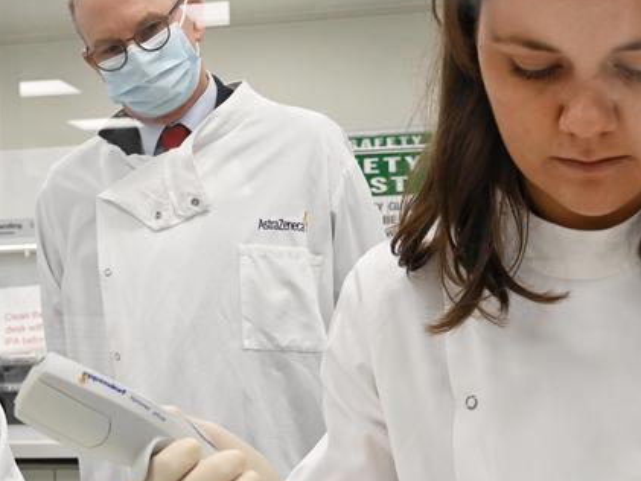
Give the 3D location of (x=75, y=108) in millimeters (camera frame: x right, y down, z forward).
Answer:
(-324, -174, 1426)

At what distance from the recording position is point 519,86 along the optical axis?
0.99m

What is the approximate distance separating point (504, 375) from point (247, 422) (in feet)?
1.55

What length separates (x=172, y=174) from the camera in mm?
1428

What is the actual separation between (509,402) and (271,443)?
1.53 ft

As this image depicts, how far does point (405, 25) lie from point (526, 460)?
520mm

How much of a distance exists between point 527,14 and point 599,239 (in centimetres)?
22

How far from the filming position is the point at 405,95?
4.24 feet

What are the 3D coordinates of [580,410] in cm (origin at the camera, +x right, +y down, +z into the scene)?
(22, 15, 102)

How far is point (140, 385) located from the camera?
1.37m

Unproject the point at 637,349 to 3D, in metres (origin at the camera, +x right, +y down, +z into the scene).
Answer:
(0.27, 0.09, 1.03)

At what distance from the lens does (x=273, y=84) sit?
142cm

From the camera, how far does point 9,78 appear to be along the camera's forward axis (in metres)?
1.44

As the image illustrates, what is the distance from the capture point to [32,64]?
1.43 m

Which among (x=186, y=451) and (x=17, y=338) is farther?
(x=17, y=338)

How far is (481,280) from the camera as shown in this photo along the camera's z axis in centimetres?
106

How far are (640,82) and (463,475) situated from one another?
1.23 ft

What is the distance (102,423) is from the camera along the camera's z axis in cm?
88

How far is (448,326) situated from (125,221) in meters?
0.54
